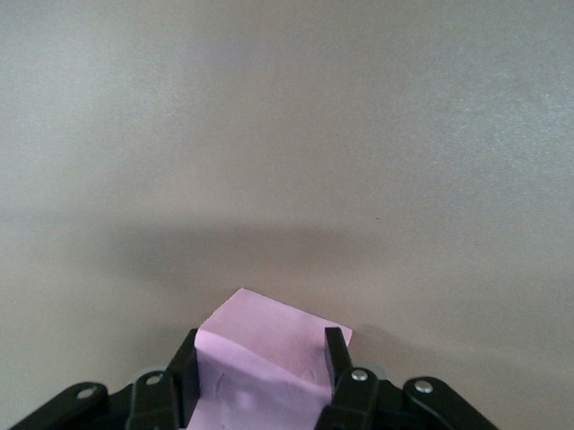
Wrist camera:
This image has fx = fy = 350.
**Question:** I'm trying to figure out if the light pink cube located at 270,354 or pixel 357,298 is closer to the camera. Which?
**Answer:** the light pink cube located at 270,354

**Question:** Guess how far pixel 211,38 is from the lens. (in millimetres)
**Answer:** 184 millimetres

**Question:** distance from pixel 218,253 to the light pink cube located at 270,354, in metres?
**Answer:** 0.073 metres

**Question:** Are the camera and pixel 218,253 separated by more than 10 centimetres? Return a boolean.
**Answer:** true

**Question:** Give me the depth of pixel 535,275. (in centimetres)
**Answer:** 15.7 centimetres

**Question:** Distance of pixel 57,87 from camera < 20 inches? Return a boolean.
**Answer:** true

